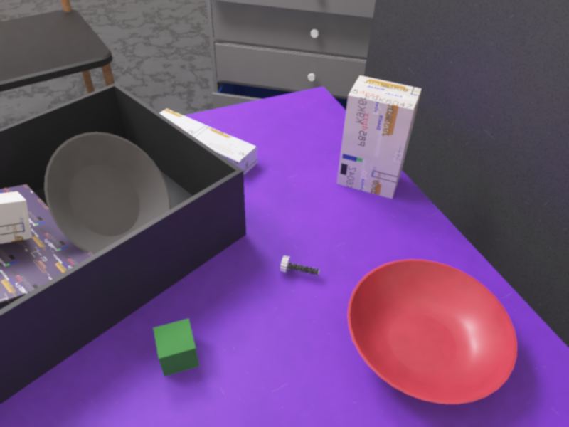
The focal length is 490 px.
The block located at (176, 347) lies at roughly 528 millimeters from the camera.
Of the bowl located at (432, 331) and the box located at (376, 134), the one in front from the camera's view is the bowl.
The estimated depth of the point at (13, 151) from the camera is 696 millimeters.
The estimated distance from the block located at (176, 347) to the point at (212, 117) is 508 millimeters.
